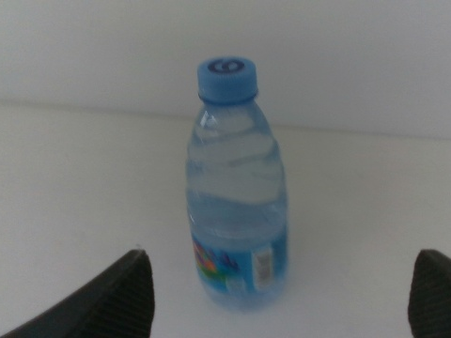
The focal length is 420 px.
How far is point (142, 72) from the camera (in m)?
0.529
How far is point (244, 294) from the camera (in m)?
0.284
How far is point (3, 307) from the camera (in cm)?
30.1
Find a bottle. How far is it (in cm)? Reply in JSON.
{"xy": [231, 113], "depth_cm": 22.0}
